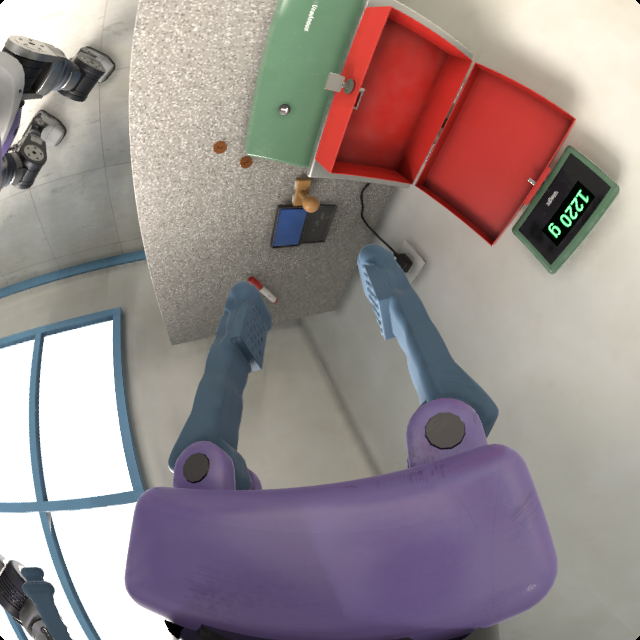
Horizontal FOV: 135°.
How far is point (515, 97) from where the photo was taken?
0.226 m

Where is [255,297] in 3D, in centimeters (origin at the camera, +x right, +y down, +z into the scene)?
(-3.1, -1.1, 12.8)

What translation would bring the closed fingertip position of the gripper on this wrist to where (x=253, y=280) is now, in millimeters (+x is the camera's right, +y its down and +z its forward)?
(-160, -82, 518)

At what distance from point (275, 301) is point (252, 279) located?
0.420ft

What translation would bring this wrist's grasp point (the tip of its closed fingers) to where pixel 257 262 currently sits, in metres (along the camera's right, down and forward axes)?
(-0.147, -0.123, 0.498)

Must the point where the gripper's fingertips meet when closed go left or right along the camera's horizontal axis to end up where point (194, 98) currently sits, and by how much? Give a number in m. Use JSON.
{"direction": "left", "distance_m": 0.183}

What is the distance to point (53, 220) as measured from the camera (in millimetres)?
826

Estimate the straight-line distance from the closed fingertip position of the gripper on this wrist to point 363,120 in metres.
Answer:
0.346

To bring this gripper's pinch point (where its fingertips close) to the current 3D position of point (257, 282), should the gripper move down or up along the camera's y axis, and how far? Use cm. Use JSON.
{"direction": "up", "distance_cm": 7.9}

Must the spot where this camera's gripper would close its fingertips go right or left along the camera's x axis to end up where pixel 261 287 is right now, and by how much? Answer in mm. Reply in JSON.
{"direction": "left", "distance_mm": 147}

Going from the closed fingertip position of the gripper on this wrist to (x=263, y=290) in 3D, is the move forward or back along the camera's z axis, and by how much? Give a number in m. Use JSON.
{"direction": "forward", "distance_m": 0.566}

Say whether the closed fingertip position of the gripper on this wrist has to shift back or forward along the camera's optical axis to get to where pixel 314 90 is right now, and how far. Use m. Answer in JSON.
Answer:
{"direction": "forward", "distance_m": 0.148}

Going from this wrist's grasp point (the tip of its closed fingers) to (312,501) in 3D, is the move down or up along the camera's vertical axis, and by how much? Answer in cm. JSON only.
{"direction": "down", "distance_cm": 4.7}

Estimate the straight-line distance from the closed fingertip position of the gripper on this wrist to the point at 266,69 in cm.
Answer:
36.2

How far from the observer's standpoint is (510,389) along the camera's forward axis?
441mm

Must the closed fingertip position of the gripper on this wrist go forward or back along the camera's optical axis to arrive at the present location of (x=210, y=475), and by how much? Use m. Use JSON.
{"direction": "back", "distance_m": 0.076}

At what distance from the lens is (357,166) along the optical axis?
382mm

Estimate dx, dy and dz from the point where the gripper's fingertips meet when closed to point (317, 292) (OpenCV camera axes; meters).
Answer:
(-0.004, -0.071, 0.713)
